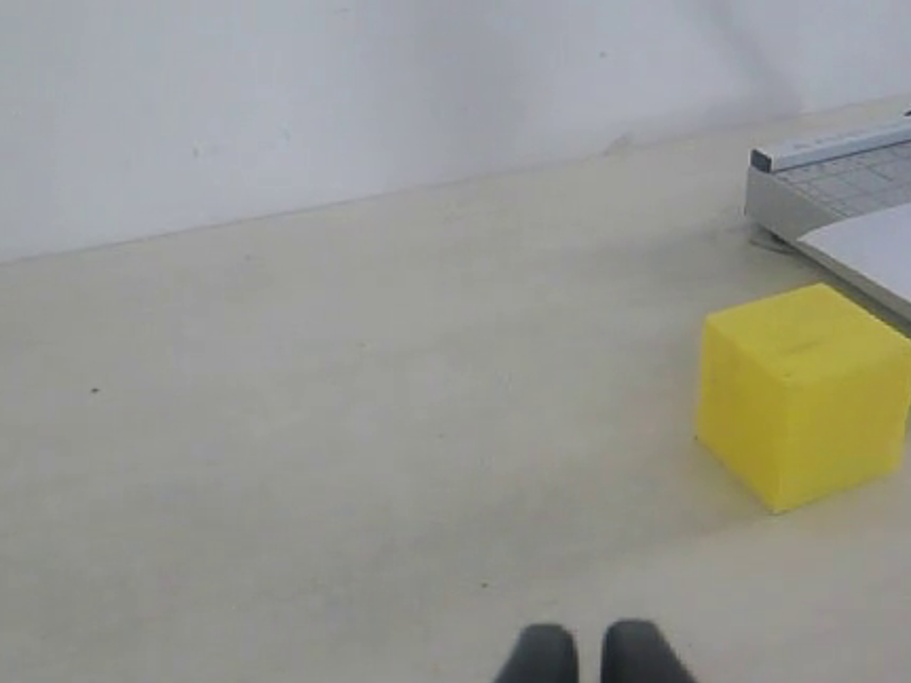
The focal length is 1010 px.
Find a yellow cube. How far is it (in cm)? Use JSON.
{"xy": [804, 379], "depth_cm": 36.8}
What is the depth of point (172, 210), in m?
0.612
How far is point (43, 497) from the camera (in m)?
0.415
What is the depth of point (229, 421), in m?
0.456
